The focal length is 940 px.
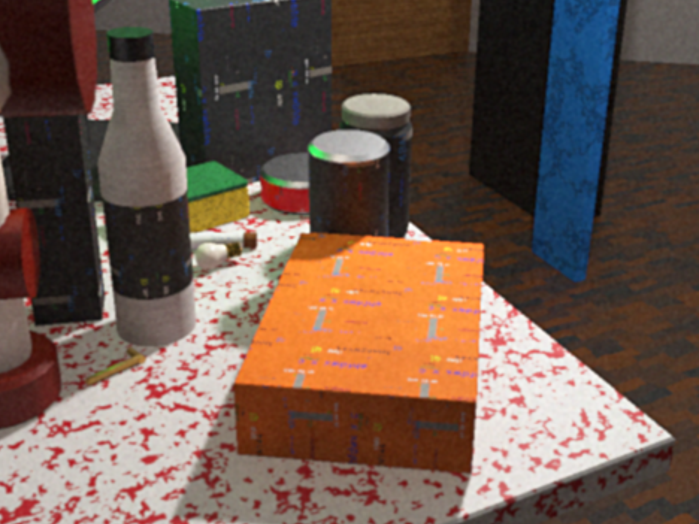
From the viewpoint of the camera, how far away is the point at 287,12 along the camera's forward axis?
3.066 feet

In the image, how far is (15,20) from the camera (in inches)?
9.74

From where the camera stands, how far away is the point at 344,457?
597 mm

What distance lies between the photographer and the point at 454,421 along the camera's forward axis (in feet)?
1.878

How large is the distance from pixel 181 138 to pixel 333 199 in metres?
0.293

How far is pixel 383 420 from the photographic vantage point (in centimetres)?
57.9

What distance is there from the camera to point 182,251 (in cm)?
70.0

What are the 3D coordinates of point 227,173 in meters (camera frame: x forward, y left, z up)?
(0.915, 0.117, 0.086)

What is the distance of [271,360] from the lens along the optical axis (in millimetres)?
604

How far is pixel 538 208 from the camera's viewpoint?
2355 mm

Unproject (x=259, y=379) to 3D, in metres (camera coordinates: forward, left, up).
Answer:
(0.585, 0.055, -0.072)

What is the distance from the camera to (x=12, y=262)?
588 mm

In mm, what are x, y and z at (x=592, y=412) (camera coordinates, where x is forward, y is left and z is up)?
(643, -167, -104)

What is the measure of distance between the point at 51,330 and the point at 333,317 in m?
0.234
